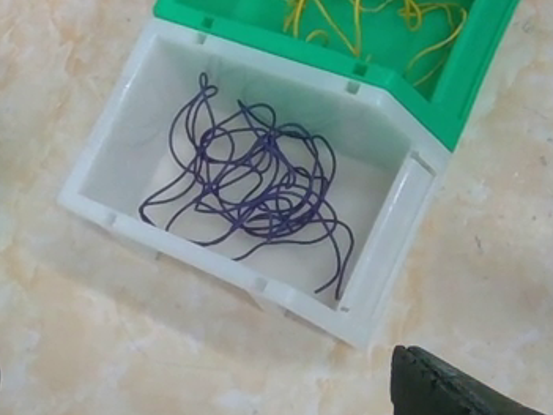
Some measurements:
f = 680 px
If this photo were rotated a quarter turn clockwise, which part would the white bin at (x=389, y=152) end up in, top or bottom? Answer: Bottom
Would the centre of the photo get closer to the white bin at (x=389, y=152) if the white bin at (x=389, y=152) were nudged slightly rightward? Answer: No
